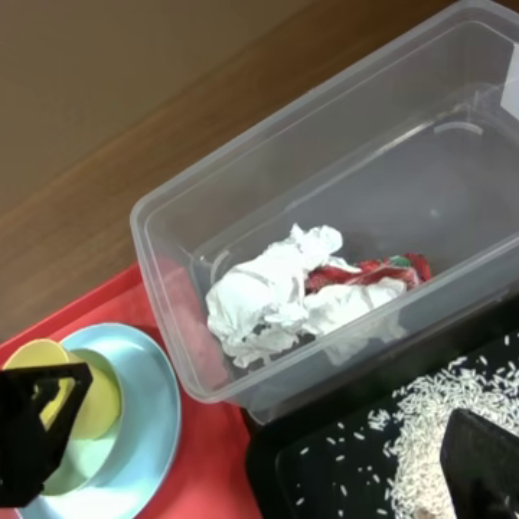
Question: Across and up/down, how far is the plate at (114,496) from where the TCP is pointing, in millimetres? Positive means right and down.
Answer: -85, 260

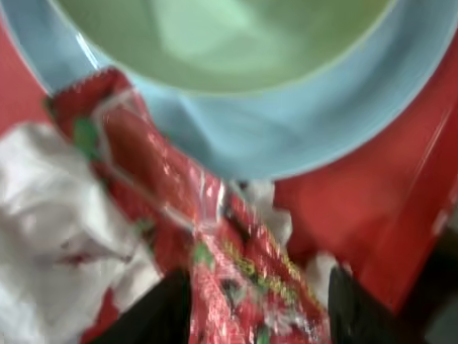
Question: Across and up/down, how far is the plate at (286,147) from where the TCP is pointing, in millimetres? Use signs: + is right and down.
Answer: 11, -17

